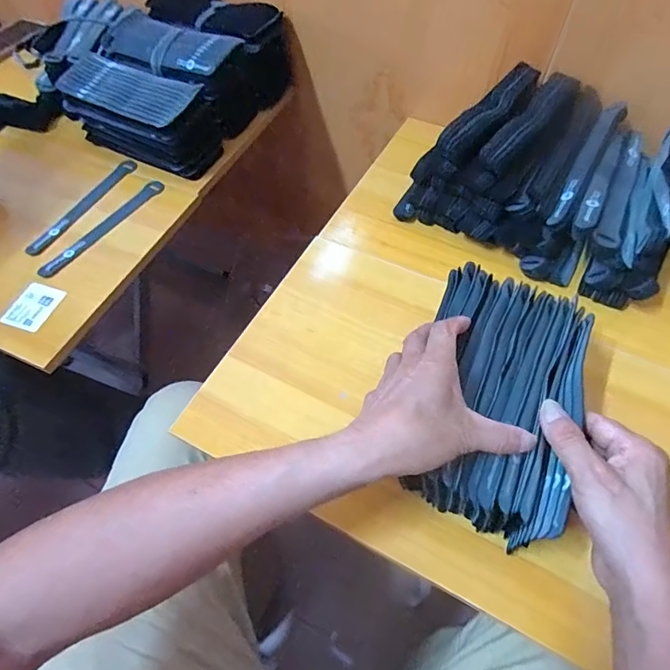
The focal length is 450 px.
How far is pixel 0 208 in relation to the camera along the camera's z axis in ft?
2.13

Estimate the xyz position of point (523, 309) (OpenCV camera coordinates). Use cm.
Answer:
(16.7, -2.2, 39.7)

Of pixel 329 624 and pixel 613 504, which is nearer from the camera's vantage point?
pixel 613 504

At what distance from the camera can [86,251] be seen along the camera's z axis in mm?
580

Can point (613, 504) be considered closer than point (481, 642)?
Yes

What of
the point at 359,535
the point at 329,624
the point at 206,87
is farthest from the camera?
the point at 329,624

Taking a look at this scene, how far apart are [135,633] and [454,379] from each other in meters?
0.35

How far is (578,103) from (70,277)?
66.9 cm

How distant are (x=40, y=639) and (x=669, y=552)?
0.36 m

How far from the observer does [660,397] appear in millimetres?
477

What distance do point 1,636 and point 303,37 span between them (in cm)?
81.2

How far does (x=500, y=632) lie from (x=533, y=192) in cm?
45.0

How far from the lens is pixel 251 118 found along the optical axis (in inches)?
28.07

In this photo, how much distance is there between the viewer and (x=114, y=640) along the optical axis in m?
0.39

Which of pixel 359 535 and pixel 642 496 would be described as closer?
pixel 642 496

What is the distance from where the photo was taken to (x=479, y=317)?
0.40m

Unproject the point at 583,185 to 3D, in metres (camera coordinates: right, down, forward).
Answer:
(0.283, -0.171, 0.509)

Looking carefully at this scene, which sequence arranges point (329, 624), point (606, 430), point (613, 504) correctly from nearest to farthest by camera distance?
point (613, 504), point (606, 430), point (329, 624)

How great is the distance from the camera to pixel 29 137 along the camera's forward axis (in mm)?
711

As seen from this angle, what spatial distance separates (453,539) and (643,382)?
276mm

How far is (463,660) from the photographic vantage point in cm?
41.4

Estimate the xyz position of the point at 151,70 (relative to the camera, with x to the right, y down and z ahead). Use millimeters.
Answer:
(-268, -387, 655)

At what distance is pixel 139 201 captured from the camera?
62.9cm
